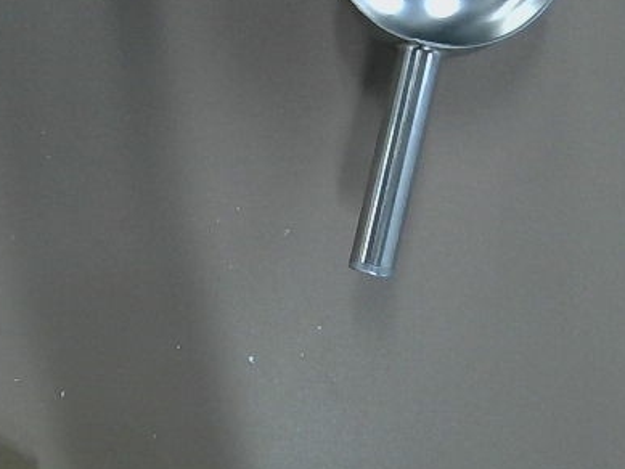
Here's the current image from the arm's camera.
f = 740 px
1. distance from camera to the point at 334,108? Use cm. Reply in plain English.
Its depth is about 35.8 centimetres.
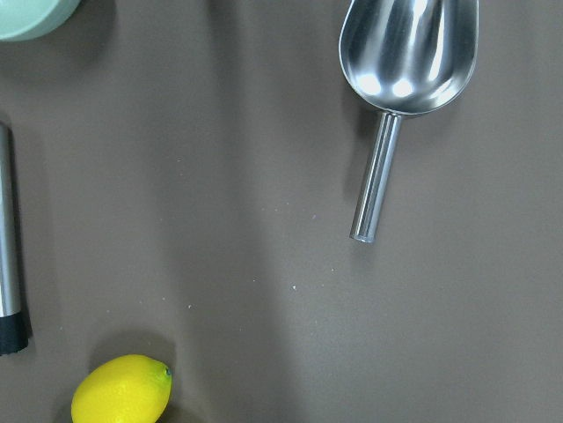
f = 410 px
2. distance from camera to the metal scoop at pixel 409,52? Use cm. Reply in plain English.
Its depth is about 31.6 centimetres.
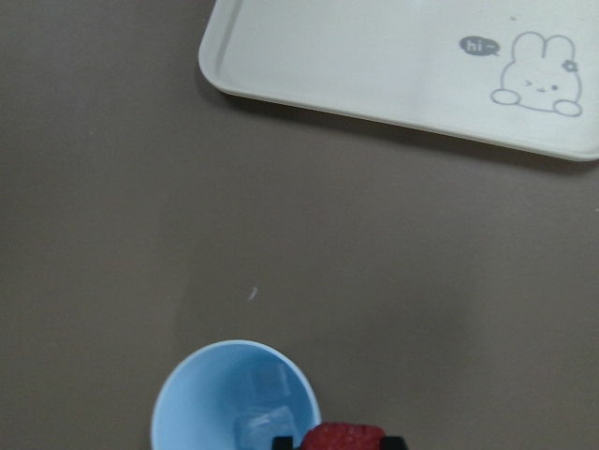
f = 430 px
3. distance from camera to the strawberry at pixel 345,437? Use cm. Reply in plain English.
Its depth is about 15.0 centimetres.
